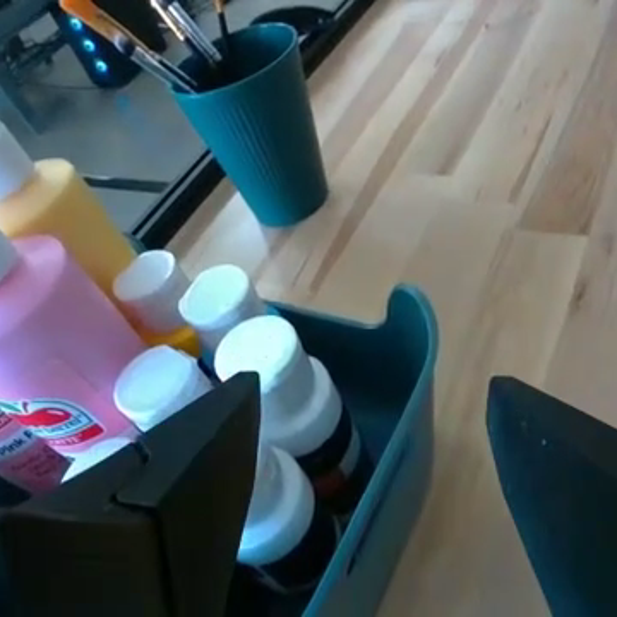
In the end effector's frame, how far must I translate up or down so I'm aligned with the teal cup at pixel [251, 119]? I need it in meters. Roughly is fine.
The gripper's vertical error to the teal cup at pixel [251, 119], expressed in its own frame, is 0.05 meters up.
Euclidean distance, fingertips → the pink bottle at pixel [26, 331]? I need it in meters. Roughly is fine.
The pink bottle at pixel [26, 331] is 0.11 meters away.
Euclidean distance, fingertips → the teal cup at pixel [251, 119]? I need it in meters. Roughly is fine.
The teal cup at pixel [251, 119] is 0.24 meters away.
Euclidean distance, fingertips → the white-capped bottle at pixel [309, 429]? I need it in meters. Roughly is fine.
The white-capped bottle at pixel [309, 429] is 0.07 meters away.
